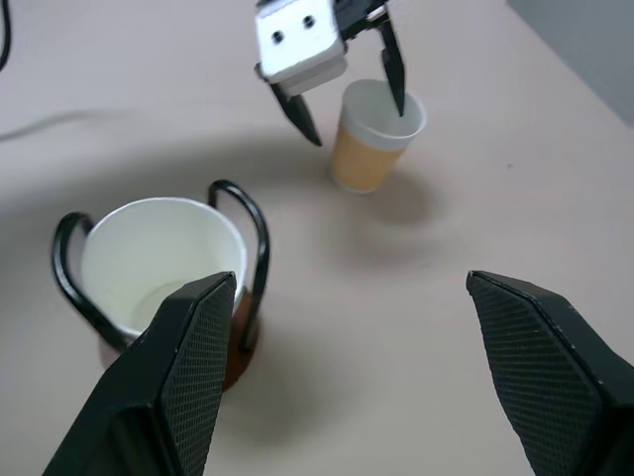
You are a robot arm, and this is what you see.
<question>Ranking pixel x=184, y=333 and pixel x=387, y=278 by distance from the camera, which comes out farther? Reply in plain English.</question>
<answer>For pixel x=184, y=333 versus pixel x=387, y=278, the deeper object is pixel x=387, y=278.</answer>
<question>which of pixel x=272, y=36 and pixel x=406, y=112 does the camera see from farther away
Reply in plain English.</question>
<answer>When pixel x=272, y=36 and pixel x=406, y=112 are compared by camera distance, the farther is pixel x=406, y=112.</answer>
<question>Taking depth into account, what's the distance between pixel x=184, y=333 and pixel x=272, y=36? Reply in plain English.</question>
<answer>Measured in 3D, the distance from pixel x=184, y=333 to pixel x=272, y=36 is 7.9 inches.</answer>
